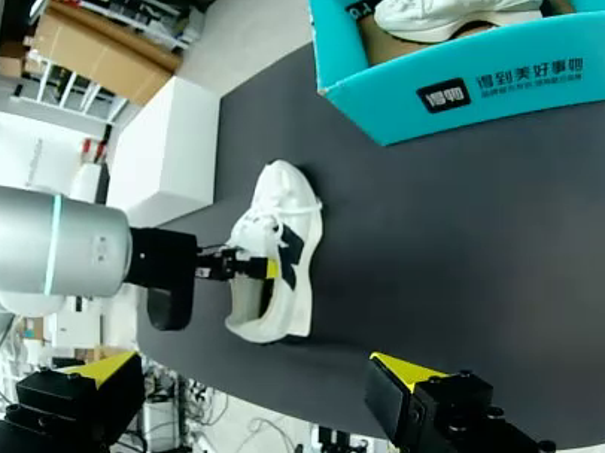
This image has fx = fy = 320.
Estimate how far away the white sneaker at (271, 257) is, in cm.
48.6
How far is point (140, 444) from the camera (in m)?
1.746
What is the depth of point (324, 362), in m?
0.442
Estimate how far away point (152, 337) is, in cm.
84.9
